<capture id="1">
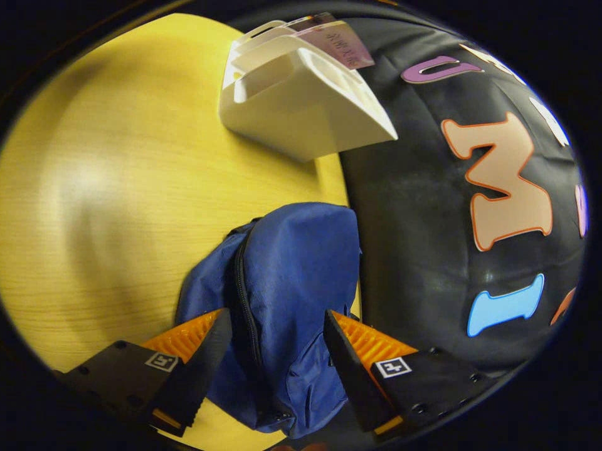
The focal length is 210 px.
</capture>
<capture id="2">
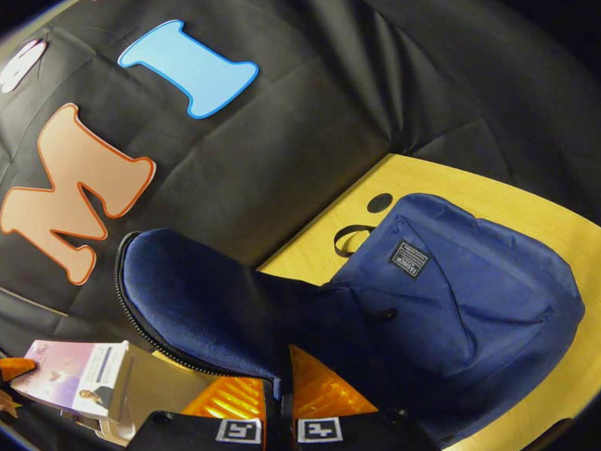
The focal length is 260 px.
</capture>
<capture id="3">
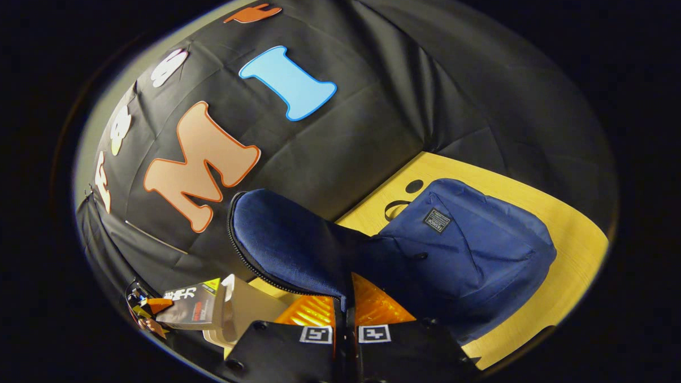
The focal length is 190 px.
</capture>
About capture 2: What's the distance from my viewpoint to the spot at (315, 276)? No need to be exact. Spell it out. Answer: four hundred sixty-eight millimetres
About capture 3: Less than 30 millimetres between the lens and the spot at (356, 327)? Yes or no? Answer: no
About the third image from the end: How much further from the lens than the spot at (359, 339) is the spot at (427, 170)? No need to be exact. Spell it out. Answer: three hundred eight millimetres
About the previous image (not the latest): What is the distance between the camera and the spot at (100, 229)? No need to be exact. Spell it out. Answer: four hundred twenty-one millimetres
